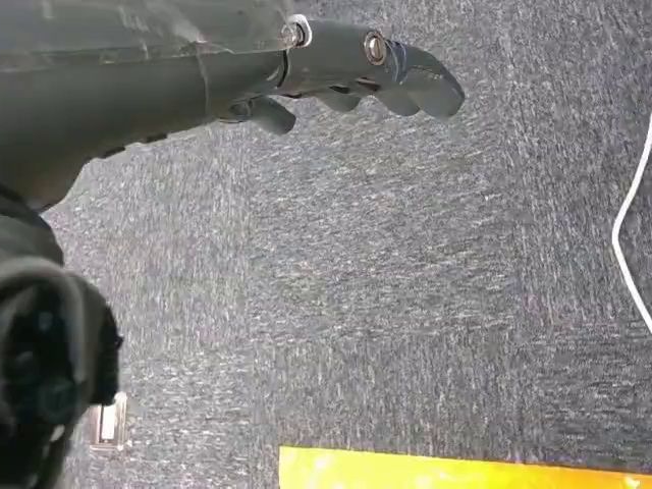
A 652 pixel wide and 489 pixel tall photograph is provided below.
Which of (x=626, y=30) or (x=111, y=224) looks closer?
(x=626, y=30)

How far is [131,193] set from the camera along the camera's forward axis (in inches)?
43.03

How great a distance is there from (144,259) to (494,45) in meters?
0.832

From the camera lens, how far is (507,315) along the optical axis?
0.558 meters

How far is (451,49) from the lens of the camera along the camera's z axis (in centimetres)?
69.9

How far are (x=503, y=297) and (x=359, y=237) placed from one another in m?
0.248

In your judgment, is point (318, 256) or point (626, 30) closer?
point (626, 30)

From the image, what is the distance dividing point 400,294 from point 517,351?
182 millimetres

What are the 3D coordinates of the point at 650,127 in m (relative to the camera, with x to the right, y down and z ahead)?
(0.404, -0.145, 0.510)

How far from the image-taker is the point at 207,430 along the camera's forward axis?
811 millimetres

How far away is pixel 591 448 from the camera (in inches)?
18.64

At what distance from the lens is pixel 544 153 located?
579 mm

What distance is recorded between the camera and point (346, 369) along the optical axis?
674 mm

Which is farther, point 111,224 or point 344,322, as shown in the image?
point 111,224

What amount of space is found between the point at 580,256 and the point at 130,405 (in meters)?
0.900

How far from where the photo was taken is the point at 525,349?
53.7 centimetres

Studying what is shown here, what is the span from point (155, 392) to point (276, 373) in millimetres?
317

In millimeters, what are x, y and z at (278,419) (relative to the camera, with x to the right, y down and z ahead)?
(-77, 290, 727)

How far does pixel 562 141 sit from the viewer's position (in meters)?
0.570

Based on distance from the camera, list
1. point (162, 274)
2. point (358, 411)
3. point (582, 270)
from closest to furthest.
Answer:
point (582, 270), point (358, 411), point (162, 274)

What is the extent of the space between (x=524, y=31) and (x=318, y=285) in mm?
511

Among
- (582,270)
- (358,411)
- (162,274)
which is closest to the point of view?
(582,270)

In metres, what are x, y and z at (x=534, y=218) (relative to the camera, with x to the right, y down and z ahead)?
(0.280, -0.035, 0.566)
